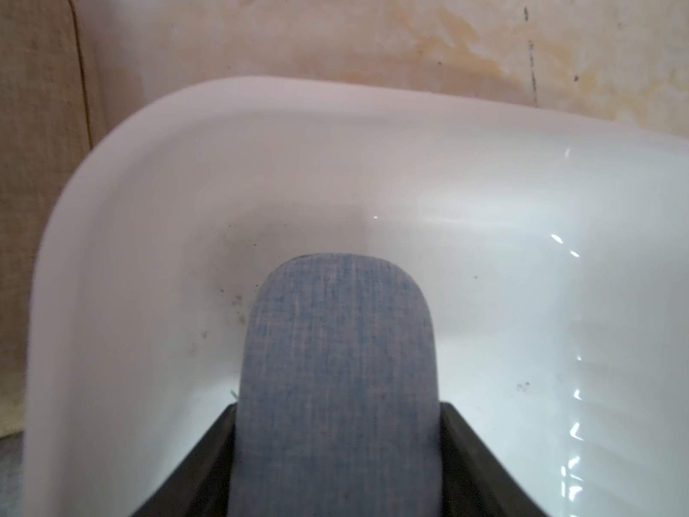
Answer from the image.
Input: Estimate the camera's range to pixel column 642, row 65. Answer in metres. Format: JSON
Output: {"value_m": 0.20}
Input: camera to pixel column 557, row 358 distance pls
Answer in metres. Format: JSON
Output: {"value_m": 0.17}
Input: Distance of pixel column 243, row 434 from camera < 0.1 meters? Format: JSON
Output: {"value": true}
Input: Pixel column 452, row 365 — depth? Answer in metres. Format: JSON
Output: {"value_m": 0.15}
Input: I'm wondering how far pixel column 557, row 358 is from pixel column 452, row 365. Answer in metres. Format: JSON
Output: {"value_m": 0.07}
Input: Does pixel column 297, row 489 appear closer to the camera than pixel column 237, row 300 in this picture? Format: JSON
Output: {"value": true}
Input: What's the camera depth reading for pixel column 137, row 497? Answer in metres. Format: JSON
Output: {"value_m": 0.10}
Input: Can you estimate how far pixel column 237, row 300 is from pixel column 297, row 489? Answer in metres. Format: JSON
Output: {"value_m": 0.08}
